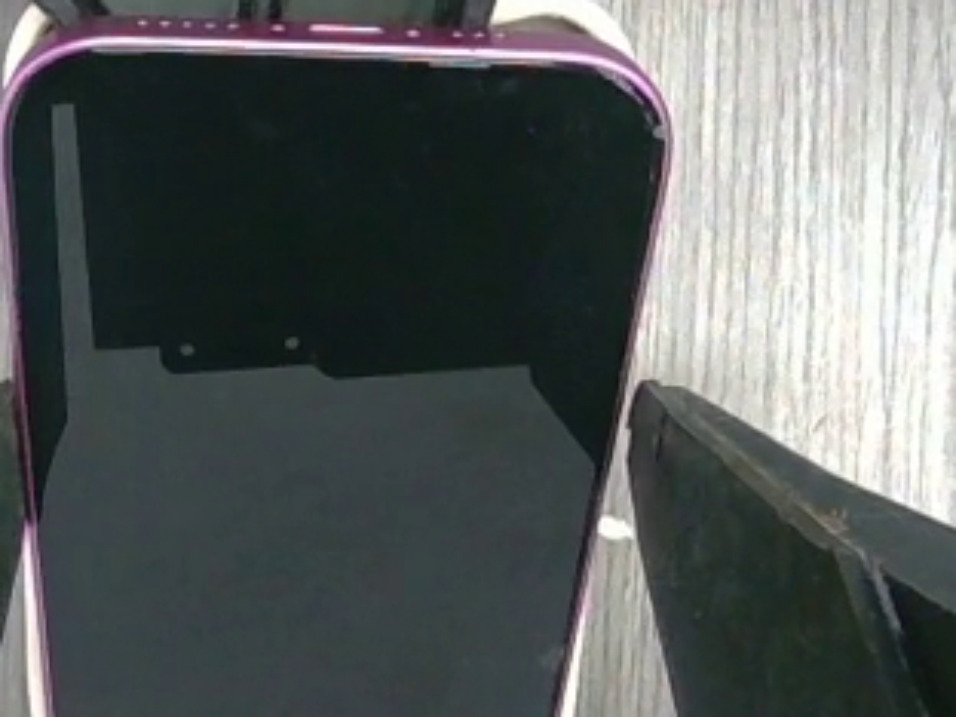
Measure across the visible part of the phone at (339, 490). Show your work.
Actual span ≈ 6.8 cm
Endpoints: (29, 490), (602, 490)
Span in the image = 602 - 29 = 573 px
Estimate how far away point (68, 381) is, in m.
0.134
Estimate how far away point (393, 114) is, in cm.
12.1
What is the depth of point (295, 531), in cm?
14.4
